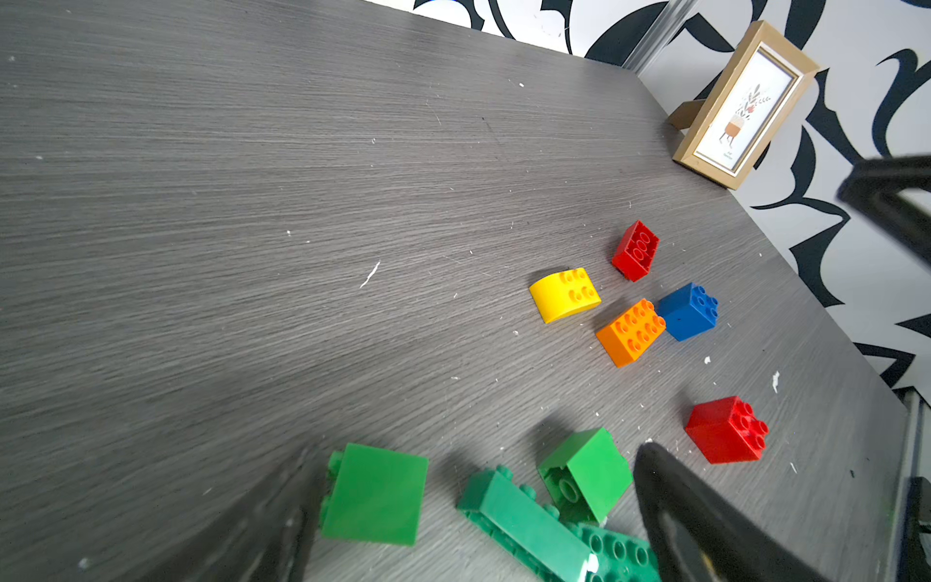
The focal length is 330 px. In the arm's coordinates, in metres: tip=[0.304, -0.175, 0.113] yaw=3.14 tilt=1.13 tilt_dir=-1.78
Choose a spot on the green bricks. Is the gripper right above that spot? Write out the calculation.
Green bricks: at (375, 493)
Going straight down, the gripper lands at: (412, 485)
Offset right in the picture ~ -0.017 m
Offset up in the picture ~ -0.004 m
Picture right, in the arm's axes = (cos(yaw), sin(yaw)) = (cos(3.14), sin(3.14)) = (-1.000, 0.002)
Picture up, in the arm's axes = (-sin(yaw), cos(yaw)) = (-0.002, -1.000)
Move = offset right * picture right + offset up * picture up = -0.017 * (-1.000, 0.002) + (-0.004) * (-0.002, -1.000) = (0.017, 0.004) m
Target = tip + move = (0.304, -0.175) + (0.017, 0.004) = (0.321, -0.171) m
Distance to move = sqrt(0.017**2 + 0.004**2) = 0.017 m
Lined up (within 0.02 m)? 0.017 < 0.02, so yes
